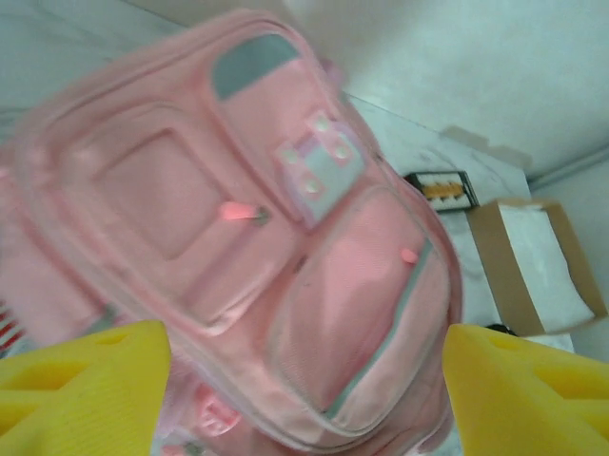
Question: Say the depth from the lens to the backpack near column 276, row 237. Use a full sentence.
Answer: The z-distance from the camera to the backpack near column 276, row 237 is 30.0 centimeters.

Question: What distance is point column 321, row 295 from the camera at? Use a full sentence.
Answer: The distance from the camera to point column 321, row 295 comes out to 30.6 centimeters.

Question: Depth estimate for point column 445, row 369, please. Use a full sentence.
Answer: Point column 445, row 369 appears at a camera distance of 9.5 centimeters.

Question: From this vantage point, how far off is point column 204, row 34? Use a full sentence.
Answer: Point column 204, row 34 has a depth from the camera of 30.9 centimeters.

